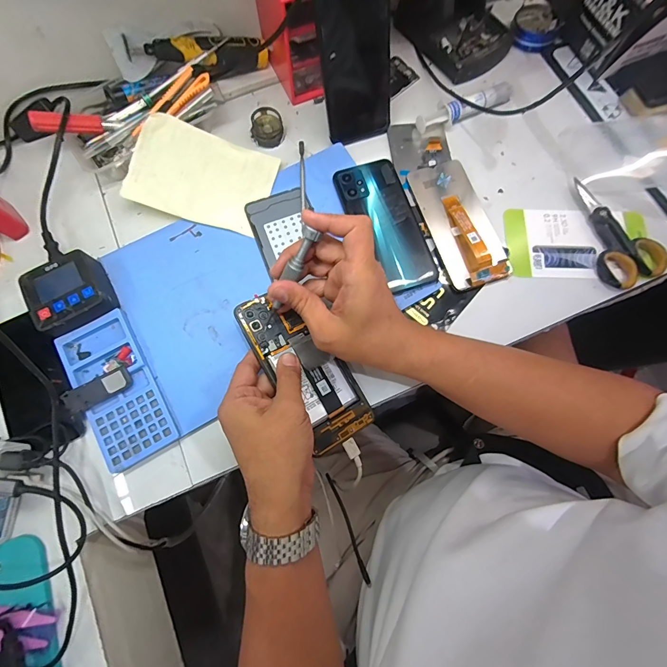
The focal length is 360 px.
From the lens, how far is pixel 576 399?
1.032ft

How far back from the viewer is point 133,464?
1.104 ft

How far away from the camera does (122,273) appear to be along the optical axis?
1.293 ft

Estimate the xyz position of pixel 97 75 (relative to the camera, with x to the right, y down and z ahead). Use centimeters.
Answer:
(-28.1, -30.6, 42.7)

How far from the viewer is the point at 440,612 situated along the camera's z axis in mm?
239

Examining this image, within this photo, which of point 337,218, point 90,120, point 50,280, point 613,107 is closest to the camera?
point 337,218

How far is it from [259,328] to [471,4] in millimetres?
520

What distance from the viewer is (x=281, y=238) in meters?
0.41

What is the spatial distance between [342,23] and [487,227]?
0.856 ft

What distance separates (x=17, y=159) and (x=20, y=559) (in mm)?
451

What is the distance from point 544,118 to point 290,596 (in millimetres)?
602

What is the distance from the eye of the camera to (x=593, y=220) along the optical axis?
1.364 feet

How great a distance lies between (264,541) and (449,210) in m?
0.38

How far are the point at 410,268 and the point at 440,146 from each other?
0.540 ft

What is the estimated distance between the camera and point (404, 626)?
24.0cm

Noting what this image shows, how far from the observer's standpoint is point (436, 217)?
41.8 cm

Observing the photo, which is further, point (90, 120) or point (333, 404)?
point (90, 120)

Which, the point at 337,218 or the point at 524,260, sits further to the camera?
the point at 524,260

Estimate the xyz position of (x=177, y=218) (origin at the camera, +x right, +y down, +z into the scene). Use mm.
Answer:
(-178, -131, 411)

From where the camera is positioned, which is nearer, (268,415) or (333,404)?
(268,415)

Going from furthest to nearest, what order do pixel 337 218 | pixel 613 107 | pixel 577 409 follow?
pixel 613 107, pixel 577 409, pixel 337 218

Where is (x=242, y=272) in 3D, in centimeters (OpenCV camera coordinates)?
(-10.1, -6.7, 39.9)

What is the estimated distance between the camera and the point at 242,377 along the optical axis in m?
0.32
